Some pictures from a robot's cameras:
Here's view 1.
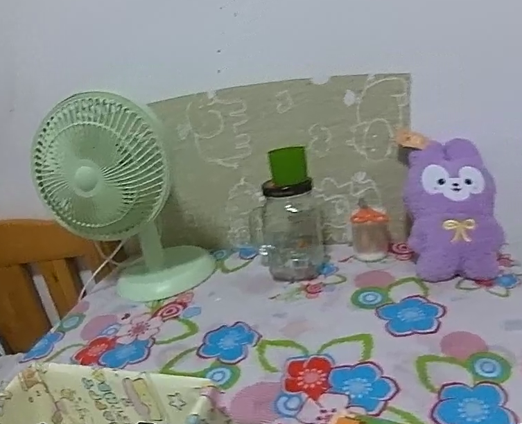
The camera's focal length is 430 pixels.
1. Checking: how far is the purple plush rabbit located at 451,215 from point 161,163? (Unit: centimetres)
39.2 centimeters
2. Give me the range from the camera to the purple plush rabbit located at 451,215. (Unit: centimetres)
54.2 centimeters
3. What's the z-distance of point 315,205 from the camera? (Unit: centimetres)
60.2 centimeters
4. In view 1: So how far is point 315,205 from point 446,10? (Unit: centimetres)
37.4 centimeters
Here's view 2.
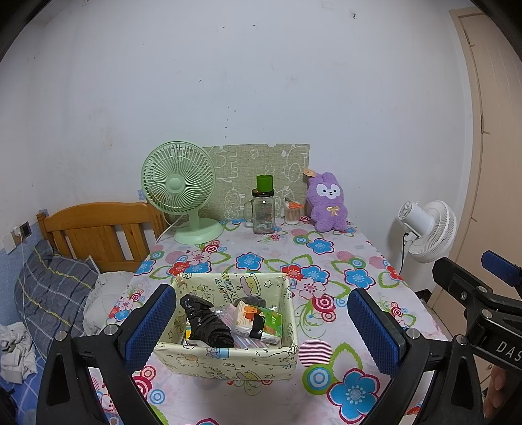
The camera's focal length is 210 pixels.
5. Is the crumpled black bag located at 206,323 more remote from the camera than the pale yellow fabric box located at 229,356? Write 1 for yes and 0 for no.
1
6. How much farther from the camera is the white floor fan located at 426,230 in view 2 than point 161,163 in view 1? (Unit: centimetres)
10.3 centimeters
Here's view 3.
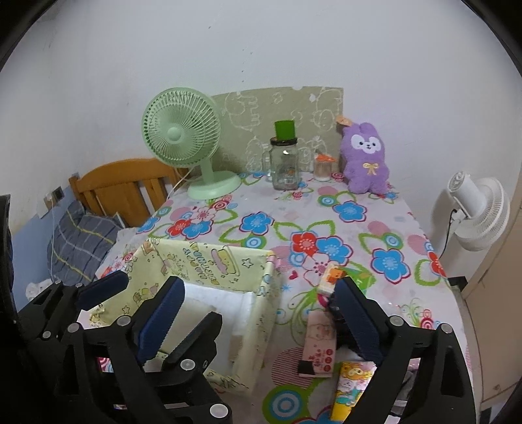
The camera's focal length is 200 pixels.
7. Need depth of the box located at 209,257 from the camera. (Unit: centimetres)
25.6 centimeters
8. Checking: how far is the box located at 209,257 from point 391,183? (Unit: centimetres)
66.9 centimeters
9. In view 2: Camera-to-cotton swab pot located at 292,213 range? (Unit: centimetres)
73.8 centimeters
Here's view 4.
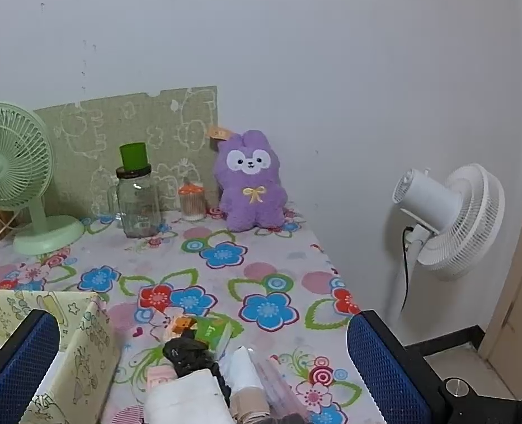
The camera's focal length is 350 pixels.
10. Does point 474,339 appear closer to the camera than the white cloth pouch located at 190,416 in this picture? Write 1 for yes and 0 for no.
0
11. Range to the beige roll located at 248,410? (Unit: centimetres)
26.5 centimeters
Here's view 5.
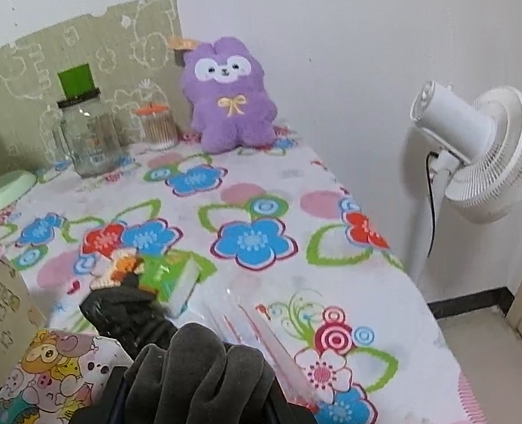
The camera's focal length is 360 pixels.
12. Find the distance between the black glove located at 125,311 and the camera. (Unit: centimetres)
21.2 centimeters
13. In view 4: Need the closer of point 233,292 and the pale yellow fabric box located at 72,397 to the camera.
the pale yellow fabric box located at 72,397
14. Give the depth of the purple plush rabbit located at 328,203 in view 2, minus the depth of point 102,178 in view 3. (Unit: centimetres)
-11.0 centimeters
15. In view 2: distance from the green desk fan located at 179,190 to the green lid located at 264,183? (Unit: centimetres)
25.9 centimeters
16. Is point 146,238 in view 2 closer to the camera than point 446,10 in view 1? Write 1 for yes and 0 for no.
0
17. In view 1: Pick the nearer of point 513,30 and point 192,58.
point 513,30
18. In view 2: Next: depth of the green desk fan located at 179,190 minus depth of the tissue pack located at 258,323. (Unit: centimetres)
26.3 centimeters
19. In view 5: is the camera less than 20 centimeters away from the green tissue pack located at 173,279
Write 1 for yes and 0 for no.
0
